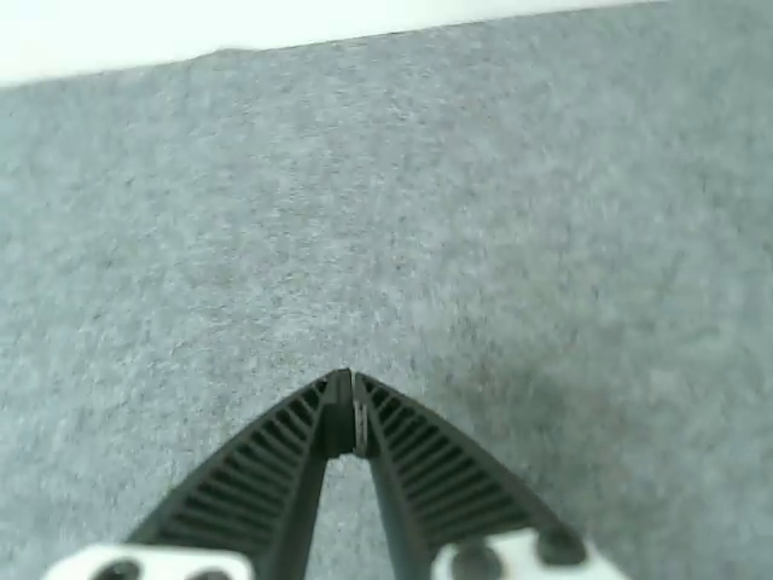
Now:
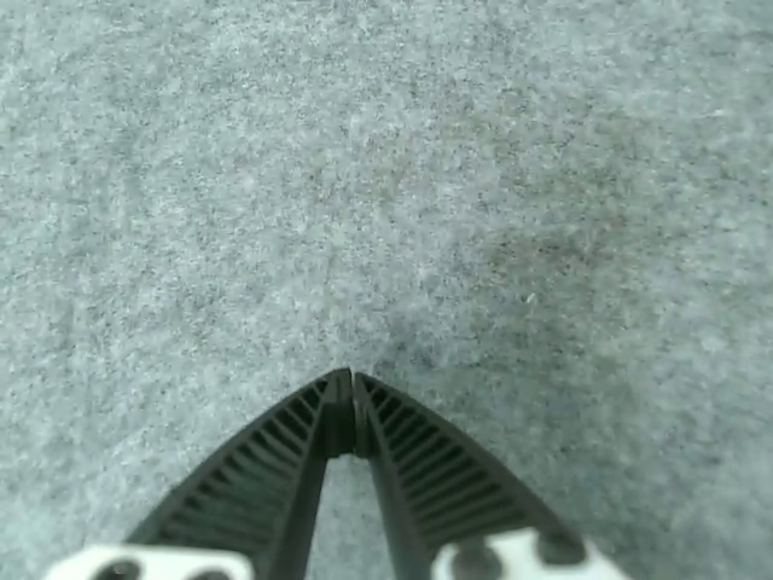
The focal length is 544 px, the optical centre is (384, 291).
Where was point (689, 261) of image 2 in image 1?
[602, 489]
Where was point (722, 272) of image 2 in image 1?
[625, 496]
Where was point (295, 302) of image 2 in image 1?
[336, 523]
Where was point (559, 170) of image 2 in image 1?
[512, 422]
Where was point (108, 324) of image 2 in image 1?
hidden
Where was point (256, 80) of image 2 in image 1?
[308, 358]
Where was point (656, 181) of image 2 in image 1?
[576, 430]
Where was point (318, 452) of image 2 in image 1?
on the gripper
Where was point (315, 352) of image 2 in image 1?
[352, 562]
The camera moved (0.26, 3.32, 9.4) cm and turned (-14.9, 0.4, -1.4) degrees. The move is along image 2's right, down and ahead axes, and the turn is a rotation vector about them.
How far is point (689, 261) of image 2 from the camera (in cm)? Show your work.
In image 1: (602, 489)
Lens distortion: small
With the camera's turn undone = (602, 489) rotated by (14.9, -0.4, 1.4) degrees = (582, 344)
Disparity in x = 582 - 689 = -107 px
Pixels from centre = 582 - 384 = 198 px
Depth = (focal length · move right - pixels from centre · move ahead) / disparity = (544 · 0.26 - 198 · 9.4) / (-107) = (141.44 - 1861.2) / (-107) = -1719.76 / (-107) = 16.1 cm
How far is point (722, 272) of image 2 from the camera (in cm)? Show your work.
In image 1: (625, 496)
Lens distortion: small
With the camera's turn undone = (625, 496) rotated by (14.9, -0.4, 1.4) degrees = (603, 351)
Disparity in x = 603 - 722 = -119 px
Pixels from centre = 603 - 384 = 219 px
Depth = (focal length · move right - pixels from centre · move ahead) / disparity = (544 · 0.26 - 219 · 9.4) / (-119) = (141.44 - 2058.6) / (-119) = -1917.16 / (-119) = 16.1 cm
